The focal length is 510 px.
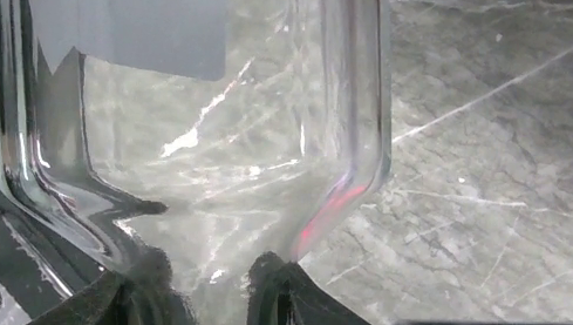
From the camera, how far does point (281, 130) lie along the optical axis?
0.12 m

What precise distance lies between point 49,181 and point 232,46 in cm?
5.1

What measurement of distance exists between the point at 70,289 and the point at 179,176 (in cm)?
42.8

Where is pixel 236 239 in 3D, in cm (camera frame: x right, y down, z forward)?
(-1.2, 1.8, 11.6)

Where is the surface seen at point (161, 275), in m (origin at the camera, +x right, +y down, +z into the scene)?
(-0.029, 0.026, 0.112)

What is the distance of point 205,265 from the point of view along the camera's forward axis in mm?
114

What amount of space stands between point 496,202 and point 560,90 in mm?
90

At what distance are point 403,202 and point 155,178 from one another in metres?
0.32

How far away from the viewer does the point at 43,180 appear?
110 millimetres

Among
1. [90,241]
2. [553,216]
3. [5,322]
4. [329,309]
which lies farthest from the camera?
[5,322]

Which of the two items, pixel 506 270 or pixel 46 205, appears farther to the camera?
pixel 506 270

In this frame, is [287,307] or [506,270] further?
[506,270]

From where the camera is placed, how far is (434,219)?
40.3 centimetres

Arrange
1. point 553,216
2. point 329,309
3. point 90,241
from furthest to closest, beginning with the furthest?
point 553,216 → point 90,241 → point 329,309

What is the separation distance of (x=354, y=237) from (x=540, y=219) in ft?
0.44

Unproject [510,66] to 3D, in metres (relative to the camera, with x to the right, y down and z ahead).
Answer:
(0.163, -0.070, 0.396)

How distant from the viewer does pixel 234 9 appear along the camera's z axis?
11.6cm

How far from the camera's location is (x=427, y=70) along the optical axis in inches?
16.12

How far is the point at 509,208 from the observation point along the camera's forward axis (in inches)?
15.40

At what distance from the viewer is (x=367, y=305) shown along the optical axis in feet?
1.35

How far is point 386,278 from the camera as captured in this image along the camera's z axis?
1.343ft

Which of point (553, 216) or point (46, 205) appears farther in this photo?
point (553, 216)

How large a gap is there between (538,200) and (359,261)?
137mm
